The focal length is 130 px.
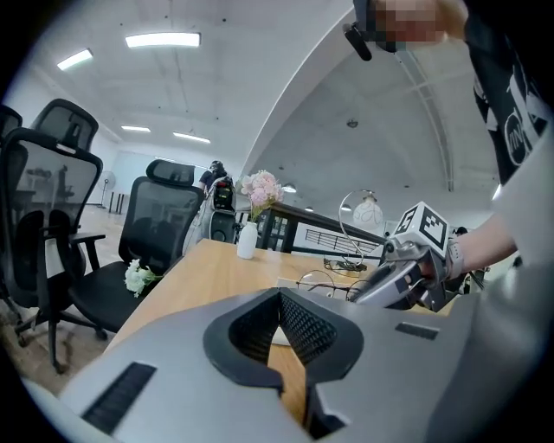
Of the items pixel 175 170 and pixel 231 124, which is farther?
pixel 231 124

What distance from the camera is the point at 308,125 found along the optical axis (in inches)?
102.30

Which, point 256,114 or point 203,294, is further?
point 256,114

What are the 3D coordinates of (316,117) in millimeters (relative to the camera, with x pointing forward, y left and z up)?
(2300, -859, 2287)

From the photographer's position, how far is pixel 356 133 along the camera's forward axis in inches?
92.11

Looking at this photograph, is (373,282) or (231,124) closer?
(373,282)

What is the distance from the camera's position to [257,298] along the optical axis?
81mm

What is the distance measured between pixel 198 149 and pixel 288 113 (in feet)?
14.461

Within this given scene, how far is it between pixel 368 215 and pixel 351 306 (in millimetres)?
556

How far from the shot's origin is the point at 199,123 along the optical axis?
10.299 ft

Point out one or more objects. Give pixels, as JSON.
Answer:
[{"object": "glasses", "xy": [333, 283]}]

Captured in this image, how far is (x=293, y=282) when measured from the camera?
22.3 cm

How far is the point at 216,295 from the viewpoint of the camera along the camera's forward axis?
0.205 meters

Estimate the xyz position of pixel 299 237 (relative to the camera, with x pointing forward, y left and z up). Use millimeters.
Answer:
(8066, -1466, -906)

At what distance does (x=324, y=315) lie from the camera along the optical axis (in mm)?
61

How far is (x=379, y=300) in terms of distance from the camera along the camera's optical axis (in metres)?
0.129

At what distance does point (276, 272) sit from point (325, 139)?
3.580 m

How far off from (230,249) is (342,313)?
1.669 feet
